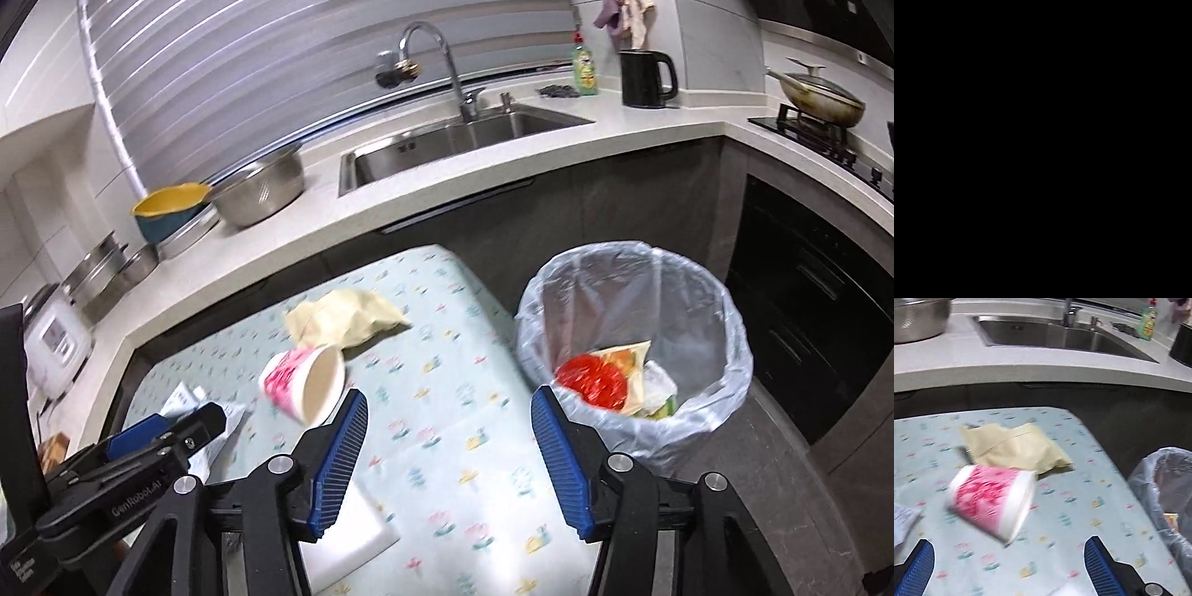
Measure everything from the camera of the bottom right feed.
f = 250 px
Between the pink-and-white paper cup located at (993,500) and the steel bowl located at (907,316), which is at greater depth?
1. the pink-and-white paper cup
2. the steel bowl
2.
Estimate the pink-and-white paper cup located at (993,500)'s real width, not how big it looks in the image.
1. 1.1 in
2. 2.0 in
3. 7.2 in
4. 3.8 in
4.
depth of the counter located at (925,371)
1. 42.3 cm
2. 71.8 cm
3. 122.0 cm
1.
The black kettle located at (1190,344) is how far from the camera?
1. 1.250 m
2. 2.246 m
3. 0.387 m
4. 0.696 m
4.
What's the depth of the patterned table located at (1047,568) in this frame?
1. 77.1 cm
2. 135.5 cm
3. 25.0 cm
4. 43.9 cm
3.
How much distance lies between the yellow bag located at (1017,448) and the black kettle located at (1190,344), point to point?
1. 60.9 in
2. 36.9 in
2.
